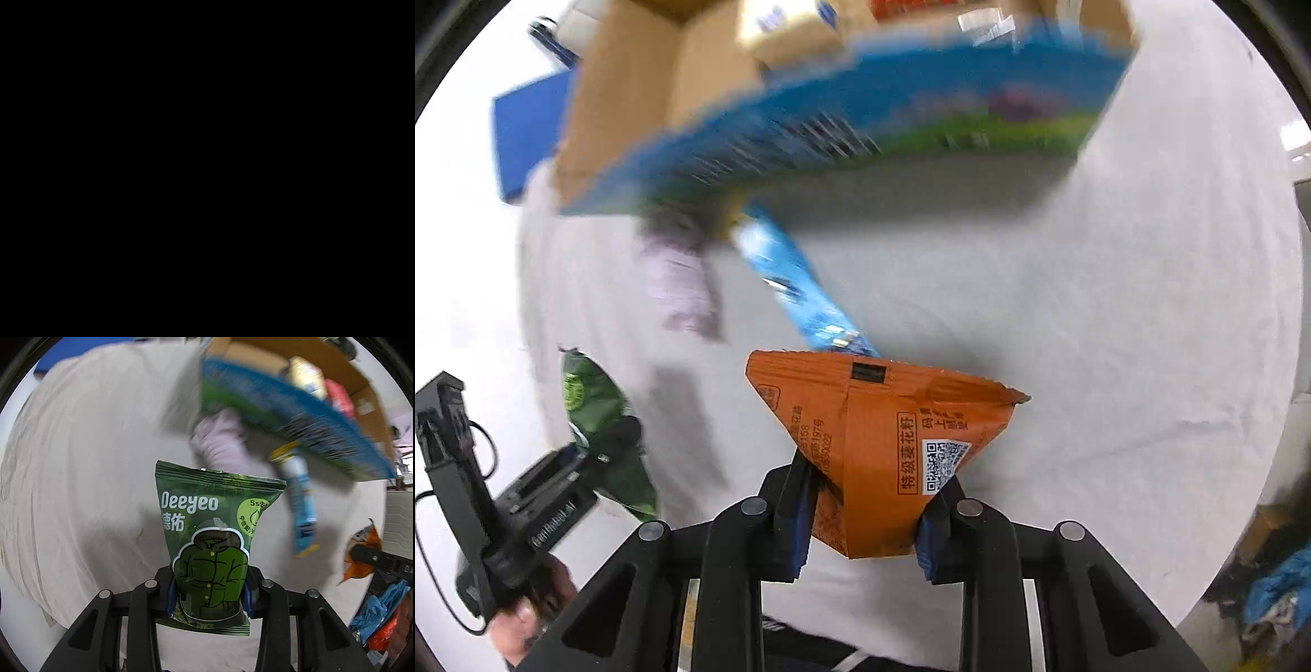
- From where the camera is, is the green Deeyeo packet at (210, 543) the more distant one compared to the white cloth at (90, 479)?
- No.
- is the long blue wrapped packet at (300, 501) behind the point at (178, 624) depth-wise
- Yes.
- which one closer to camera, the point at (241, 568) or the point at (133, 428)?
- The point at (241, 568).
- Which is nearer to us in this shot, the point at (241, 564) or the point at (138, 396)?
- The point at (241, 564).
- How far from the camera would you say the point at (254, 468) is in m?
- Around 0.177 metres.
- Quick one: depth of the point at (80, 476) in m?
- Around 0.149 metres.
